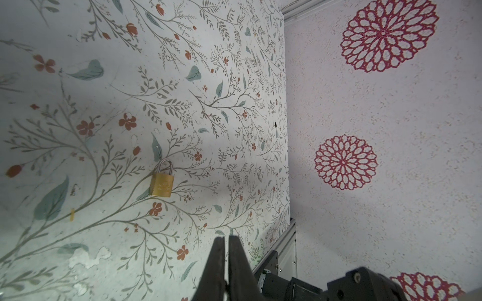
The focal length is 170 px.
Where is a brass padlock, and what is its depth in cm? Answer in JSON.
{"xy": [161, 182], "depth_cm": 19.2}
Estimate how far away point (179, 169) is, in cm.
22.5
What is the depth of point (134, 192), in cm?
17.8
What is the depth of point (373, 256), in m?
0.514
